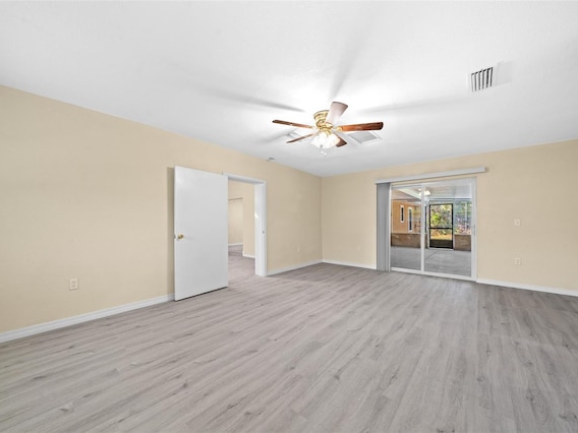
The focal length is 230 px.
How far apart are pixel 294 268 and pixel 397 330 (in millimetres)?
3325

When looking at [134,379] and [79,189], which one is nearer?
[134,379]

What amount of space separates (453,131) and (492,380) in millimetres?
3117

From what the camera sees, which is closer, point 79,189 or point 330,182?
point 79,189

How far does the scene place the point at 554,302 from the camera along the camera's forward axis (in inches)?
131

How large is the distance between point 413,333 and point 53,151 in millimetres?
4464

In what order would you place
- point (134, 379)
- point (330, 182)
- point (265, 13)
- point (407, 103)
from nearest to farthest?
1. point (265, 13)
2. point (134, 379)
3. point (407, 103)
4. point (330, 182)

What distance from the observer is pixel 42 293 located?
8.20ft

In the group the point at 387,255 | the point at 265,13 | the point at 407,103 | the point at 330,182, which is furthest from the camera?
the point at 330,182

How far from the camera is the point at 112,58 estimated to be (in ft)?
6.29

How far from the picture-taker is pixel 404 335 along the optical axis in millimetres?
2411

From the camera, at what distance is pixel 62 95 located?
8.23 feet

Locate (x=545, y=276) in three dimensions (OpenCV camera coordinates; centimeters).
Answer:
(440, 103, 382)

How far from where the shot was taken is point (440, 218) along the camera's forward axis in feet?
31.5

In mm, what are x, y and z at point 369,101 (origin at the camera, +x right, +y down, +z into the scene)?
(895, -1271, 2488)

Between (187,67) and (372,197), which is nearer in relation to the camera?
(187,67)

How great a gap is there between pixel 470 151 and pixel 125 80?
17.9ft

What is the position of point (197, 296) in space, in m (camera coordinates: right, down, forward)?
(-1.45, 1.28, 3.67)

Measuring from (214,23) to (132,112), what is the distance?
76.6 inches

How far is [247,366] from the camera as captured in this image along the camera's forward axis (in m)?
1.92

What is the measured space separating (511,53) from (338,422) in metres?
2.95

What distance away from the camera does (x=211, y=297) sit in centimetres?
363

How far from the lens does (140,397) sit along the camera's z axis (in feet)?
5.18
